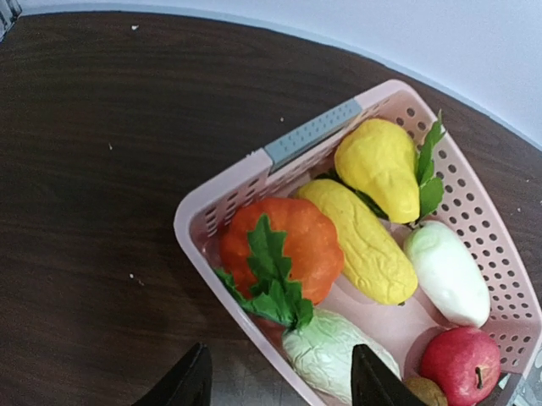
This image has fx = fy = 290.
- If someone blew on the red apple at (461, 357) from the side facing away from the middle of the photo, which way would it drift in the image, right or left?
= left
- Is the statement 'the red apple is to the left of the gripper, as the camera sees it' true or false?
= false
